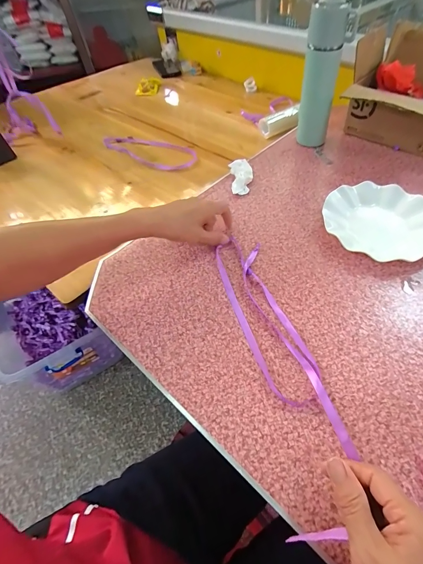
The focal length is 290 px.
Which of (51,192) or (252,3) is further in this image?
(252,3)

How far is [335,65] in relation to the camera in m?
0.506

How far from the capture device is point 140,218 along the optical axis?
0.391 meters

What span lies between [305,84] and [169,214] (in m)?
0.404

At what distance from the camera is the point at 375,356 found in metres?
0.341

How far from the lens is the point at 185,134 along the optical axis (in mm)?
834

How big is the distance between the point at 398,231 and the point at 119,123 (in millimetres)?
818

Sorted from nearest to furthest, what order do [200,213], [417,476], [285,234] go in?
[417,476] < [200,213] < [285,234]

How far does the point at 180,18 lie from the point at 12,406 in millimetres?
1456

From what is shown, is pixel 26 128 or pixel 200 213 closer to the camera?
pixel 200 213

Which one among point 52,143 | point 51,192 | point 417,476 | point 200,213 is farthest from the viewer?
point 52,143

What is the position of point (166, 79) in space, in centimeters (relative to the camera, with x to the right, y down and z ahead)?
(-14.6, -70.4, 100.0)

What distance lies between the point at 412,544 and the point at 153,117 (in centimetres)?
100.4

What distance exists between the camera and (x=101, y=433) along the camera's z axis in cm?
103.8

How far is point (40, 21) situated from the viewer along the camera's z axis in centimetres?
180.6

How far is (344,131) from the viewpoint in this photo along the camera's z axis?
63.2 cm

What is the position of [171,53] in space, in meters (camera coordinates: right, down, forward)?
(-0.138, -0.836, 1.049)

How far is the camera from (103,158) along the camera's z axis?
0.728 m

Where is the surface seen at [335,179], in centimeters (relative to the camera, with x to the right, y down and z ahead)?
(25.1, -20.7, 54.8)

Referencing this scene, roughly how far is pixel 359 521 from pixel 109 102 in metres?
1.173

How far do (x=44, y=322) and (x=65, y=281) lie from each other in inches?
28.32

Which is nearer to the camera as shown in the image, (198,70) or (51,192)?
(51,192)

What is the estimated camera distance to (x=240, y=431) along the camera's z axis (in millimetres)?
314
